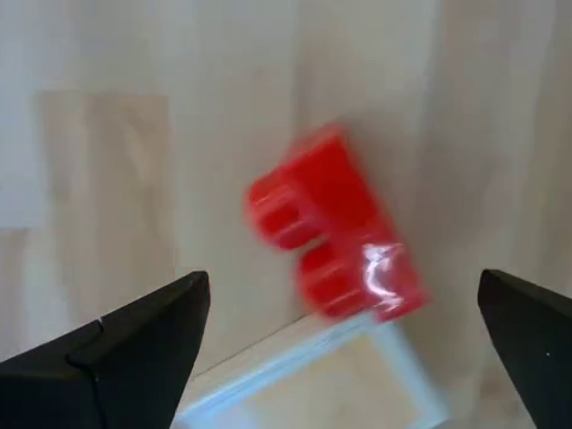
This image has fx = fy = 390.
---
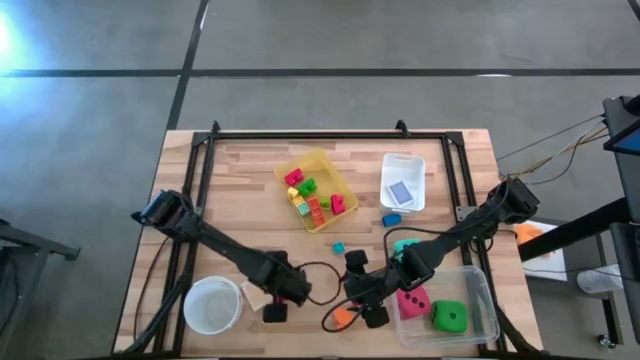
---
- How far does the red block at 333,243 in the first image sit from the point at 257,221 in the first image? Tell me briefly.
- 2.5cm
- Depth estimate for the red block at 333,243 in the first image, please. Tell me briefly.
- I'd say 12.0cm.
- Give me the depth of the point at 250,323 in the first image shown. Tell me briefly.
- I'd estimate 16.4cm.
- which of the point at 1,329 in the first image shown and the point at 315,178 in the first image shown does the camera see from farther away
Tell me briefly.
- Probably the point at 1,329 in the first image shown.
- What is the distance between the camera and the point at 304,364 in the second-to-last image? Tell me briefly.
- Roughly 14.9cm.
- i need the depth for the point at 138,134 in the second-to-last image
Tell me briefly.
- Looks like 13.9cm.
